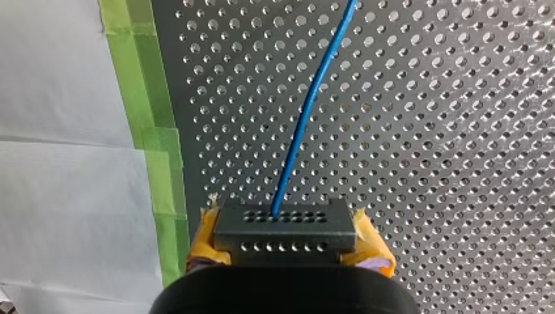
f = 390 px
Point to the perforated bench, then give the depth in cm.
column 458, row 131, 37.7 cm
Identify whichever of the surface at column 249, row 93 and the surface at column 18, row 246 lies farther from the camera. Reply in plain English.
Of the pair the surface at column 249, row 93 and the surface at column 18, row 246, the one farther out is the surface at column 18, row 246.
